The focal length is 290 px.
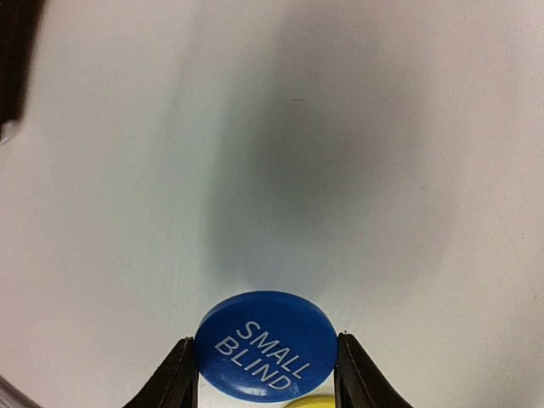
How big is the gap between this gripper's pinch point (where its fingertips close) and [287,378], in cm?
1.2

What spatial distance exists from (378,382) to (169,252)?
11.3 centimetres

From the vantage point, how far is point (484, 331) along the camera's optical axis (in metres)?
0.13

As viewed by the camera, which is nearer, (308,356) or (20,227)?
(308,356)

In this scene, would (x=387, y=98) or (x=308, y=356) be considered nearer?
(x=308, y=356)

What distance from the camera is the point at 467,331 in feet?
0.42

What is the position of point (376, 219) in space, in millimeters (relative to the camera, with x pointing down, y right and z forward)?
(7, 50, 126)

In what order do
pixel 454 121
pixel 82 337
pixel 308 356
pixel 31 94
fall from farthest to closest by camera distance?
pixel 82 337 → pixel 31 94 → pixel 454 121 → pixel 308 356

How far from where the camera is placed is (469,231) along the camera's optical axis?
0.12m

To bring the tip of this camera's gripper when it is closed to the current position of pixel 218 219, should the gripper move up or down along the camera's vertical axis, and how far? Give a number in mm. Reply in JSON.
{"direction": "up", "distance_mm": 45}

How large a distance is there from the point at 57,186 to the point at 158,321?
0.10 metres

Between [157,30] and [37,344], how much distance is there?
0.825 feet

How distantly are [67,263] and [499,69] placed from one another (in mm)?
271

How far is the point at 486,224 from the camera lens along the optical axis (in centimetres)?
11.9

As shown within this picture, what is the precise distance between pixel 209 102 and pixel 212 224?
5.7cm

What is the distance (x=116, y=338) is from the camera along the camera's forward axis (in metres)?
0.16

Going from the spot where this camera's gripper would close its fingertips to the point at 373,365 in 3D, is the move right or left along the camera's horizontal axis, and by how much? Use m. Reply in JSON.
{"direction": "right", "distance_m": 0.031}

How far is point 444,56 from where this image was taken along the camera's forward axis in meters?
0.11

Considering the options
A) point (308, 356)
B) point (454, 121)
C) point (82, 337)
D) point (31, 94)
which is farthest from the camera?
point (82, 337)

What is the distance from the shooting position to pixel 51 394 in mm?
185

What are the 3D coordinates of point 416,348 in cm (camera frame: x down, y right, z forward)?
(7.9, 8.3, 13.3)

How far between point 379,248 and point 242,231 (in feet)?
0.21

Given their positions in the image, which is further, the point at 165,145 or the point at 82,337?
the point at 82,337

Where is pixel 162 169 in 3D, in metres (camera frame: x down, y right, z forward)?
(-0.017, -0.050, 0.135)

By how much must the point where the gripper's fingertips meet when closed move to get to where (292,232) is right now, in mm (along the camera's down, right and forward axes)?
(-40, 13, 38)

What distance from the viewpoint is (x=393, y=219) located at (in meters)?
0.12

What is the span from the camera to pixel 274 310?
0.275 feet
